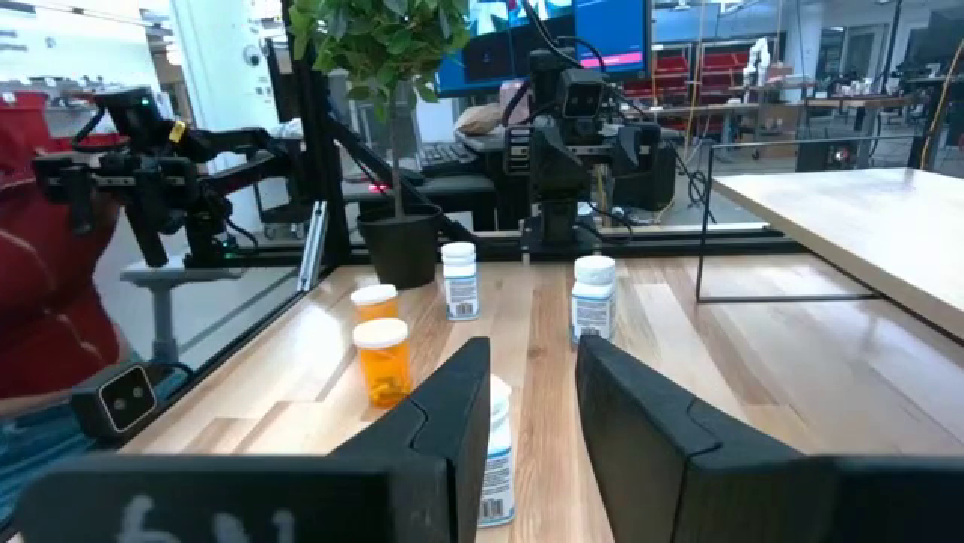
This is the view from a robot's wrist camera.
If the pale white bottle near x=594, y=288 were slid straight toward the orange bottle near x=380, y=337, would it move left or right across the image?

Left.

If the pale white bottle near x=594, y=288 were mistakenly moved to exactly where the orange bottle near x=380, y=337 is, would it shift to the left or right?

Left.

